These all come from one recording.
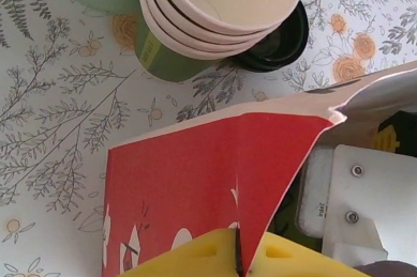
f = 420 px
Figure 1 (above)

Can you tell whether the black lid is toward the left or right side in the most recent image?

Right.

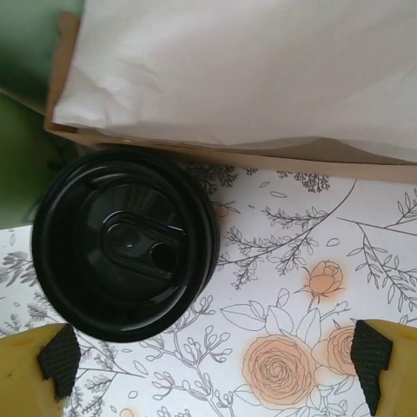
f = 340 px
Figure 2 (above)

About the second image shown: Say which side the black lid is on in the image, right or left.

Left.

